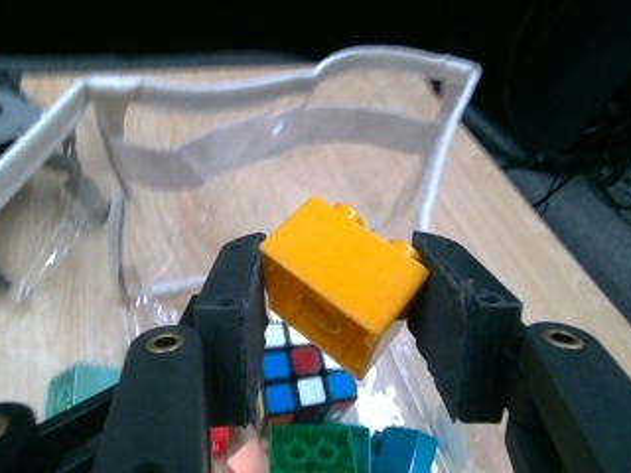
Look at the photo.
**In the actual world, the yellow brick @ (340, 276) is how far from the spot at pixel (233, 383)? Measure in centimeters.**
2.8 centimeters

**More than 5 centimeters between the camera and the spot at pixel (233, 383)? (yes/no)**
yes

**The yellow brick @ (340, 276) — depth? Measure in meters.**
0.085 meters

